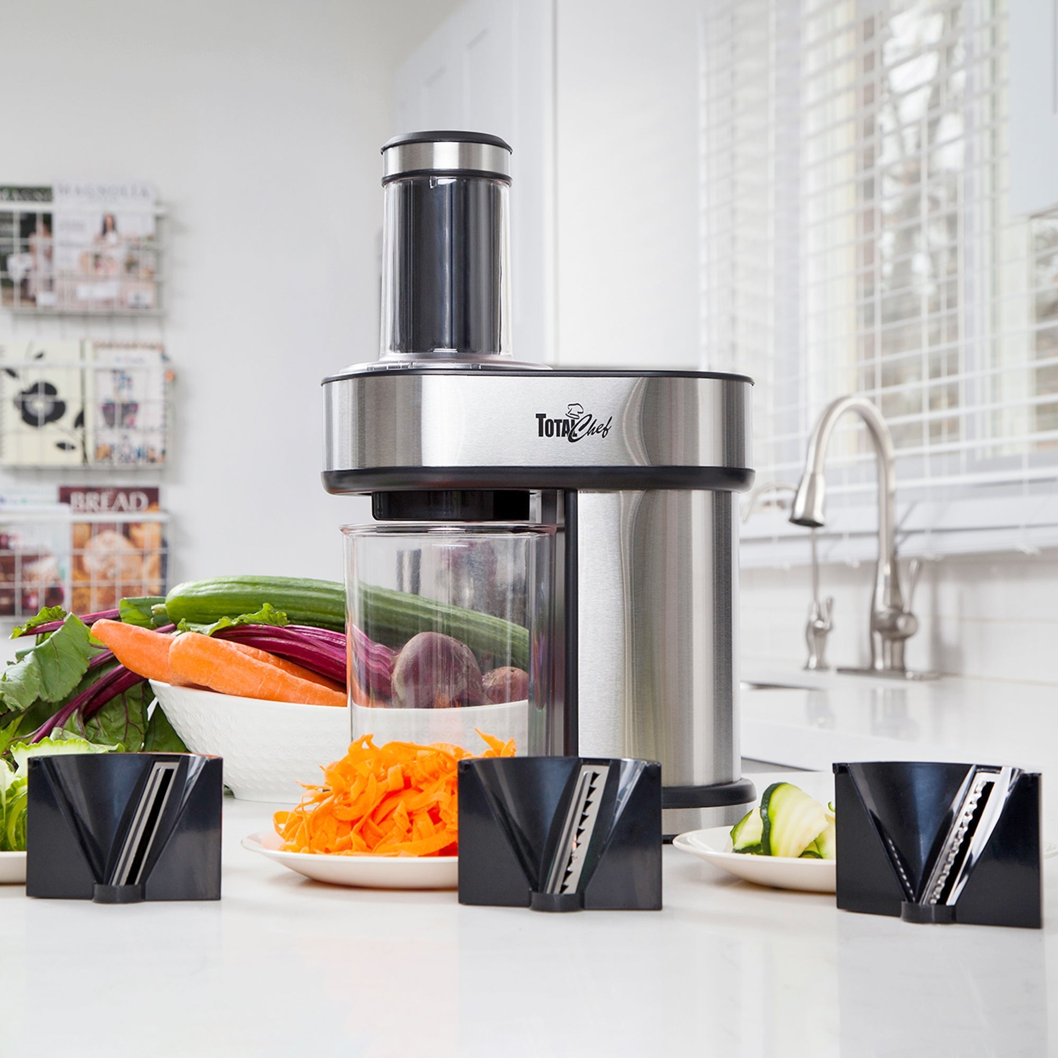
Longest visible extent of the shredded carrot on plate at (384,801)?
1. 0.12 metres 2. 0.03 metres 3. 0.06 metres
1
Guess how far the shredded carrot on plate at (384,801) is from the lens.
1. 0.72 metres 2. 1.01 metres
2
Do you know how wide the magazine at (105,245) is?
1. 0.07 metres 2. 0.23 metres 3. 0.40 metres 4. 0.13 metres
2
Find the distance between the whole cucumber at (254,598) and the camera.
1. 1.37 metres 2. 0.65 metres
1
